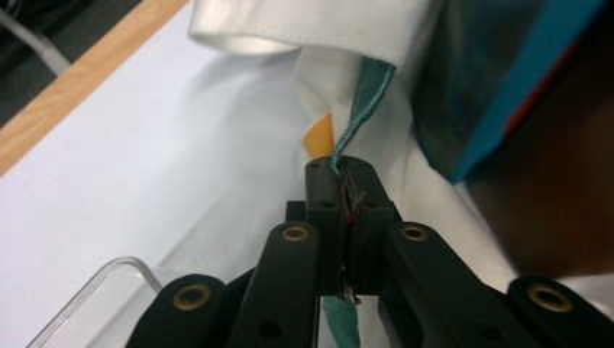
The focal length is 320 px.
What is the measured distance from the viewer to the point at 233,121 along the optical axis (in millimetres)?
208

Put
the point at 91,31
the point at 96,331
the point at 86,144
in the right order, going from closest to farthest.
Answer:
the point at 96,331 → the point at 86,144 → the point at 91,31

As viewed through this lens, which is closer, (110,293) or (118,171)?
(110,293)

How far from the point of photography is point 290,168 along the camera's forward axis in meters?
0.19

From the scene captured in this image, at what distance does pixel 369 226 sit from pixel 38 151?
268 mm

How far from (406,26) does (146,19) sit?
0.29 meters

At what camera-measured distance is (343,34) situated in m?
0.11

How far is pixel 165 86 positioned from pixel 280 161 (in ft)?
0.38

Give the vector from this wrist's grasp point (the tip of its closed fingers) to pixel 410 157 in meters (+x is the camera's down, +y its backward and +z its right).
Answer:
(-0.016, -0.038, 0.040)

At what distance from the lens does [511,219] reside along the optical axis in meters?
0.13

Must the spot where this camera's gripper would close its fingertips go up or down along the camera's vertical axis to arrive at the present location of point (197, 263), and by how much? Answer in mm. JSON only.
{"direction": "down", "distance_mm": 43}

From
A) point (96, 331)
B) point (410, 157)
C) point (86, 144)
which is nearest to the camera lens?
point (410, 157)

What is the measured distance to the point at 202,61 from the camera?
0.769 ft

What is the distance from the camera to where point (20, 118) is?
28.2 centimetres

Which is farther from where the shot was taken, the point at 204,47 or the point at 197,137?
the point at 204,47

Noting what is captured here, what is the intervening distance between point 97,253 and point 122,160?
0.205 feet

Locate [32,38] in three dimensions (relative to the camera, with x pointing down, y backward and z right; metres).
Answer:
(-0.521, -1.197, -1.051)

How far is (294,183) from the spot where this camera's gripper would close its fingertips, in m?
0.07

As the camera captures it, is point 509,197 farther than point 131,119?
No

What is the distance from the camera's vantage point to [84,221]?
0.20 m

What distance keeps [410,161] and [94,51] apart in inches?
12.24

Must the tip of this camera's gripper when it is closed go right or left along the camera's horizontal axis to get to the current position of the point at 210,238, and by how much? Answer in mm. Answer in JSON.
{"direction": "left", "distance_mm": 65}

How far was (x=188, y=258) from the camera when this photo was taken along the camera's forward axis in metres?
0.18

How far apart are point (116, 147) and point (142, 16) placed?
0.16 metres

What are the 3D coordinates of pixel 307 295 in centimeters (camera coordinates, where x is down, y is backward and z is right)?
(2.2, -5.6, 0.0)

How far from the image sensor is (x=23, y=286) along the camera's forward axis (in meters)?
0.19

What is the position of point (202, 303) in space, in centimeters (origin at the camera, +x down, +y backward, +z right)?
(2.3, -5.7, -1.9)
